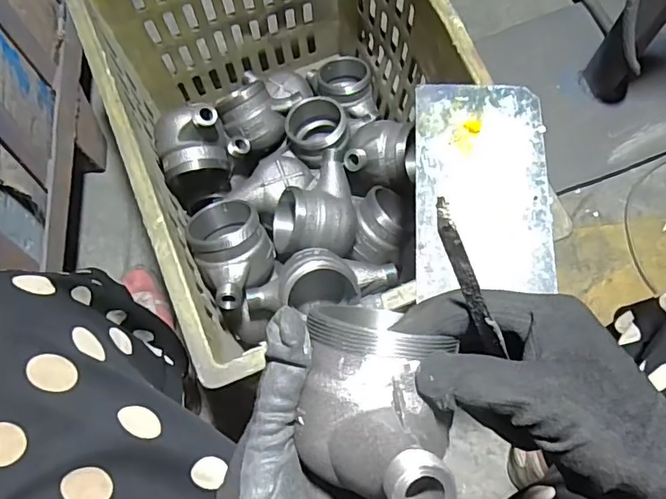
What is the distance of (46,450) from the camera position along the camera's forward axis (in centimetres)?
32.2

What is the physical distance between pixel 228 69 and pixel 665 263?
73.9 centimetres

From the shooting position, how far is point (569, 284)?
2.631 feet

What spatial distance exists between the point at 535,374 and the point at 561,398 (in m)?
0.014

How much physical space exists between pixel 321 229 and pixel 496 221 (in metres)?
0.200

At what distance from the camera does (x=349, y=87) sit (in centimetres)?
85.1

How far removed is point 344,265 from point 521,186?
0.199m

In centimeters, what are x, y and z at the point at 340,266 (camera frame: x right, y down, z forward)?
(0.8, 1.9, 58.8)

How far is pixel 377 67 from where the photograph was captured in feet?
2.703

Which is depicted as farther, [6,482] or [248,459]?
[6,482]

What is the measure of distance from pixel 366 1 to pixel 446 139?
1.098 ft

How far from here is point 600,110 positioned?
872 mm

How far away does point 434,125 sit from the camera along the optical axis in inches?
20.85

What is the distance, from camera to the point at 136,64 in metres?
0.802

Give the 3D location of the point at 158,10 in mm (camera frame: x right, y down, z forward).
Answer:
(-235, -323, 733)

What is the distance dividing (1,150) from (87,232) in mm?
290

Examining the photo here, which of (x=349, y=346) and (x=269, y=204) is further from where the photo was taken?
(x=269, y=204)

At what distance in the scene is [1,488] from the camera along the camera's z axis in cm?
31.6

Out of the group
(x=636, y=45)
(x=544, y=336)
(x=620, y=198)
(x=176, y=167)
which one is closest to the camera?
(x=544, y=336)

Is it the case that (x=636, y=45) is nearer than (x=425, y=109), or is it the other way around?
(x=425, y=109)

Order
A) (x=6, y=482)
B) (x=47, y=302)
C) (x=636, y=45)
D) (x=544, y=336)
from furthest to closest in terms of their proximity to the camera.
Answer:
(x=636, y=45)
(x=47, y=302)
(x=6, y=482)
(x=544, y=336)

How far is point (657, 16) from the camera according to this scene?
0.694 m

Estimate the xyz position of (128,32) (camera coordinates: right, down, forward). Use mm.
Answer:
(-281, -299, 748)
